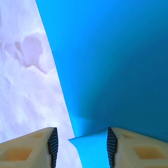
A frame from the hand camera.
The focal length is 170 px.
side offset the paper at (x=138, y=43) (cm; count left as positive):
-2
